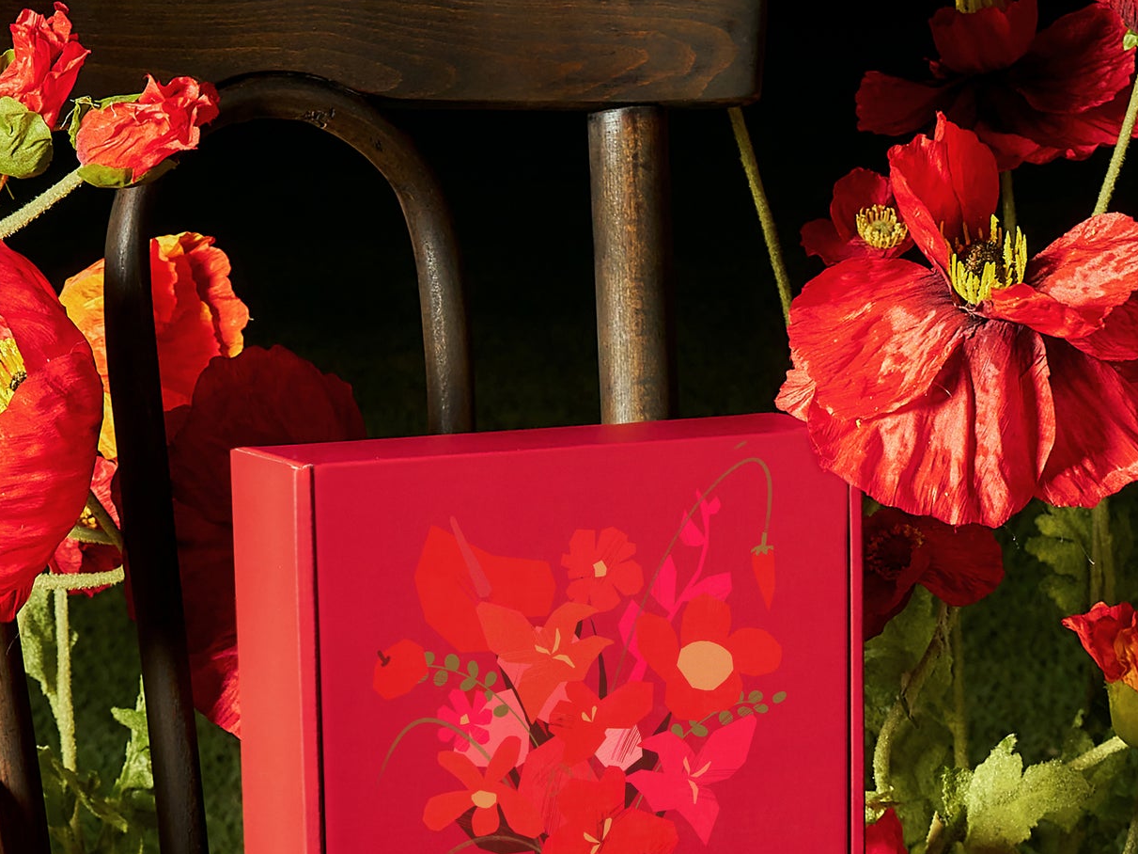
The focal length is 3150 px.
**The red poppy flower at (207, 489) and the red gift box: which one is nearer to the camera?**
Looks like the red gift box.

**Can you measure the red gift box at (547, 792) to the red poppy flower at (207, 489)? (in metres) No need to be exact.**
About 0.3 meters, straight-line.

